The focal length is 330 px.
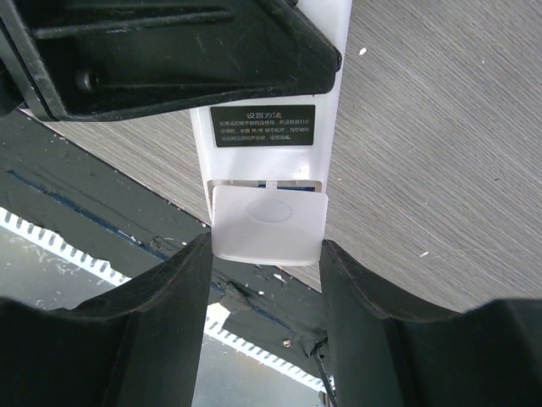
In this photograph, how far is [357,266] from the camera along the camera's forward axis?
105mm

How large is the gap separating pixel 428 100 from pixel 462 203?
0.095 meters

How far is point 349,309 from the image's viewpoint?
8.6 centimetres

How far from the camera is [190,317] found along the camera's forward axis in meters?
0.100

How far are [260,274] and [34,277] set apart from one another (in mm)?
244

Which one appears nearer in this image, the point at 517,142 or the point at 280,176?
the point at 280,176

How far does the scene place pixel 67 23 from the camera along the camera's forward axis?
0.081m

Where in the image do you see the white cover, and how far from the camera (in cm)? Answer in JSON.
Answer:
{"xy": [268, 222], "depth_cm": 14.1}

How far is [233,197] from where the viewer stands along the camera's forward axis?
139 millimetres

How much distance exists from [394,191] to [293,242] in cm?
16.3

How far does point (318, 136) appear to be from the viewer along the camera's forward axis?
0.123 metres

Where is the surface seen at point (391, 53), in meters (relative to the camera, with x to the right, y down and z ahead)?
(0.082, -0.102, 0.225)

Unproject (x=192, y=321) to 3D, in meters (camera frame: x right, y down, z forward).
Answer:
(-0.025, 0.037, 0.103)

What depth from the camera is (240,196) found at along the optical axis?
138 mm

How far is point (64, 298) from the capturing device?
36.3cm

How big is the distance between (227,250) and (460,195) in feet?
0.714

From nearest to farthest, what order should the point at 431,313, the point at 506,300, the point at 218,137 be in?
the point at 506,300 → the point at 431,313 → the point at 218,137

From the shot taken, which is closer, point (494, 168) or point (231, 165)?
point (231, 165)
